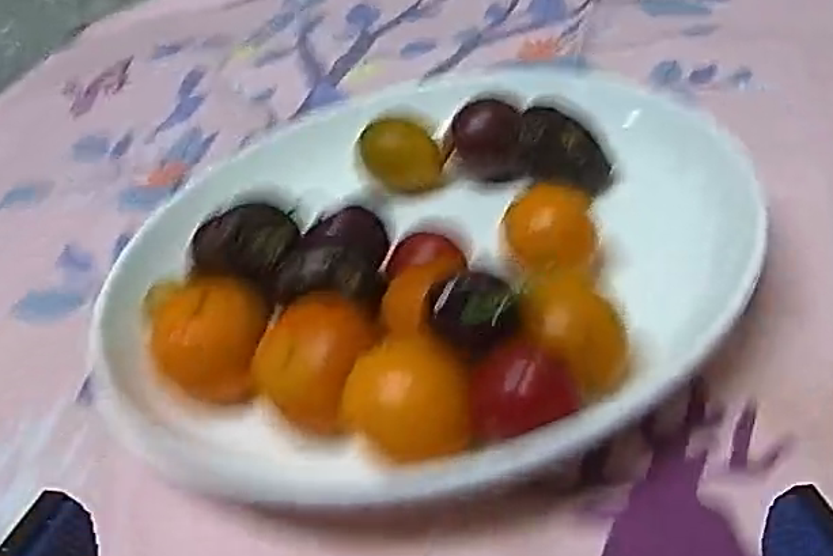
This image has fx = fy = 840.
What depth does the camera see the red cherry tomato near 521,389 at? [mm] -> 219
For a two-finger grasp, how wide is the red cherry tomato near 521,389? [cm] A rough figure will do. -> 3
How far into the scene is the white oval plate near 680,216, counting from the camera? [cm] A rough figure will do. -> 31
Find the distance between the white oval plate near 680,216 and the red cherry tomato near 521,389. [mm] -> 129
